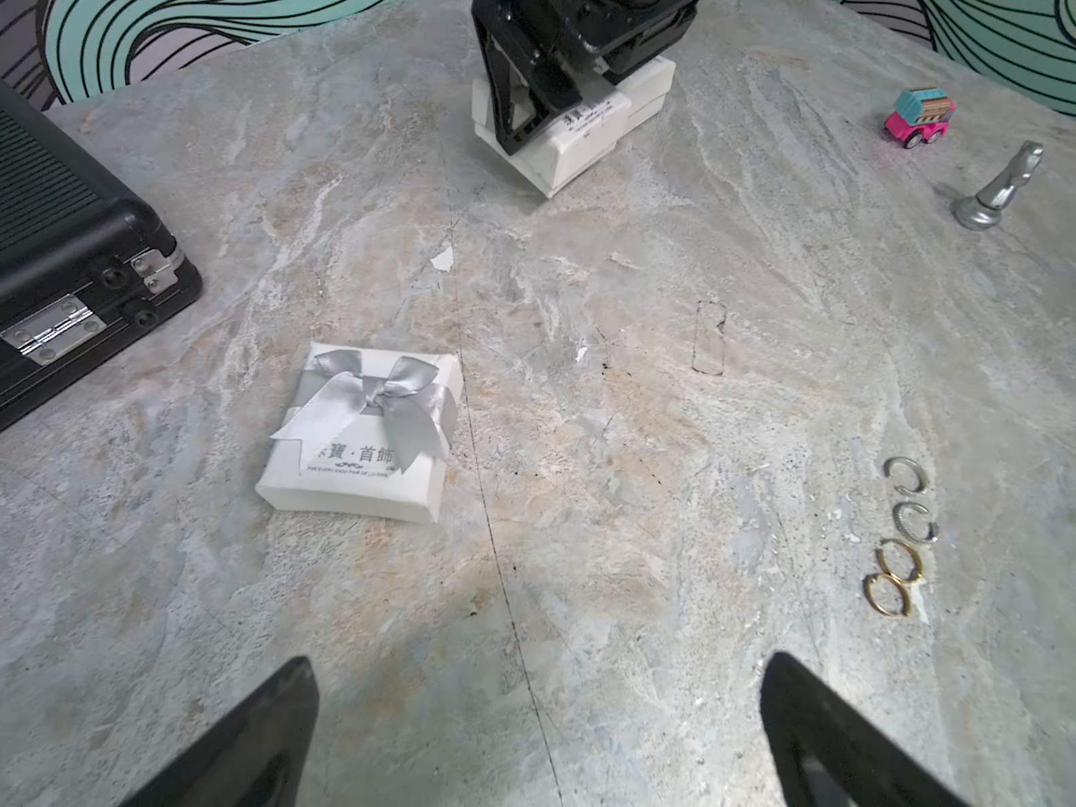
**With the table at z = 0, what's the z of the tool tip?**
The tips are 11.7cm up.

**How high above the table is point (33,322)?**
It's 4.2cm up.

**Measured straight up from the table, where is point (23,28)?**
It's 3.1cm up.

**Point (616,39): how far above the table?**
It's 12.0cm up.

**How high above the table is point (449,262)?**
It's 0.0cm up.

